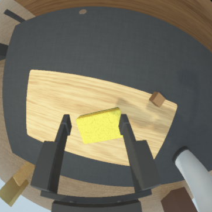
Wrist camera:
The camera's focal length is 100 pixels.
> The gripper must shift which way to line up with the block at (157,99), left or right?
right
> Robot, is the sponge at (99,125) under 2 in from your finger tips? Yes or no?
no
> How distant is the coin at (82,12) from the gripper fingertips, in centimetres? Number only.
33.6
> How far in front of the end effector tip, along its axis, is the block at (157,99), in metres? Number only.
0.087
